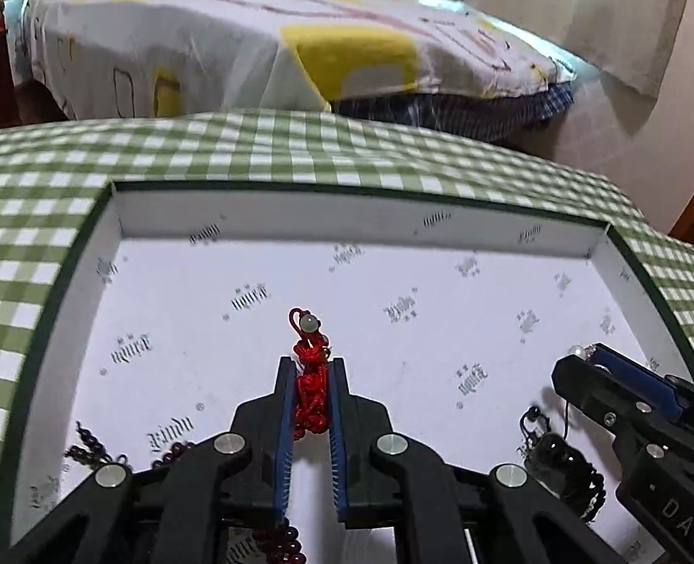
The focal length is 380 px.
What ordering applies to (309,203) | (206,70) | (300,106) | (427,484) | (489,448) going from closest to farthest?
1. (427,484)
2. (489,448)
3. (309,203)
4. (300,106)
5. (206,70)

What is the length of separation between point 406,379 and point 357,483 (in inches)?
3.75

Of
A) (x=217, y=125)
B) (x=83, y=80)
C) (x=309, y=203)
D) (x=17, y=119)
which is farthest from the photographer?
(x=17, y=119)

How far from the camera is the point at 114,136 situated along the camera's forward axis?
0.823 feet

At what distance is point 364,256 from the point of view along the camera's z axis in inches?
8.19

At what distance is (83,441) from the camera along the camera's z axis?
0.107 metres

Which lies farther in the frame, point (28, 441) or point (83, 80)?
point (83, 80)

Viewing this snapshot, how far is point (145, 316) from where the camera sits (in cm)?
15.4

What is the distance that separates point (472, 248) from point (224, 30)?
354mm

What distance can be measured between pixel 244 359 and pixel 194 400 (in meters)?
0.027

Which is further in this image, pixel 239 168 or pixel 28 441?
pixel 239 168

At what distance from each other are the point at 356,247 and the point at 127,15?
0.625 m

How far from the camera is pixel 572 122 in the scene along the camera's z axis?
4.355ft

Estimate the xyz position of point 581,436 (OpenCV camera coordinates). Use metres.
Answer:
(0.119, 0.077, 0.154)

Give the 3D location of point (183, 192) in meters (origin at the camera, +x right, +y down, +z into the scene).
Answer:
(-0.081, -0.045, 0.174)

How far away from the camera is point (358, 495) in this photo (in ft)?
0.215

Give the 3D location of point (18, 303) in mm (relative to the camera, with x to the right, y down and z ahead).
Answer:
(-164, 12, 140)

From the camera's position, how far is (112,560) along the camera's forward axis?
41 mm

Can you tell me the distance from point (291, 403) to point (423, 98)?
1.717 ft

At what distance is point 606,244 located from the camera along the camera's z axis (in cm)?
24.3

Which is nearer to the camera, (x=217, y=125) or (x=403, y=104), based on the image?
(x=217, y=125)

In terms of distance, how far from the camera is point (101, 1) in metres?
0.533

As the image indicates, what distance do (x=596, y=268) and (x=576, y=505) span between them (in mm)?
196
